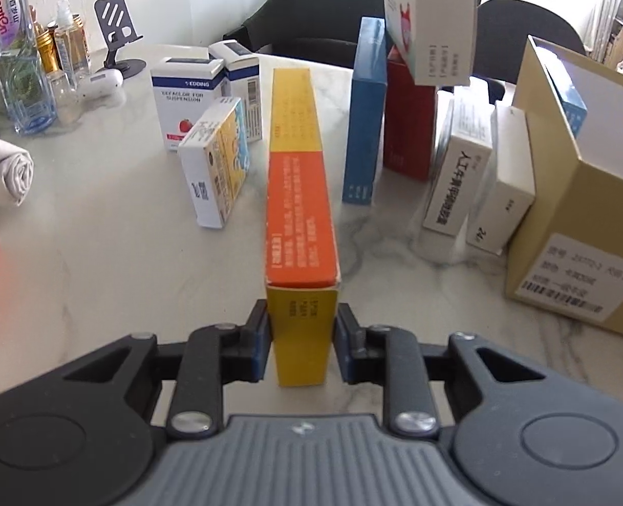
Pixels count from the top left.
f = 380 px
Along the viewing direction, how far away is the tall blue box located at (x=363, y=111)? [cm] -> around 24.0 cm
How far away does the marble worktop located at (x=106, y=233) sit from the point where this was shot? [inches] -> around 10.6 in
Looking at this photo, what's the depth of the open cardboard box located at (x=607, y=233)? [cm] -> around 17.3 cm
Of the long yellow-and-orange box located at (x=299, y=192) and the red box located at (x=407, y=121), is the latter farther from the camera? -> yes
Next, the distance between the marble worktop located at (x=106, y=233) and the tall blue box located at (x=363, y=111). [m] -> around 0.214 m
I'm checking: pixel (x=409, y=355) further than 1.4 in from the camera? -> yes
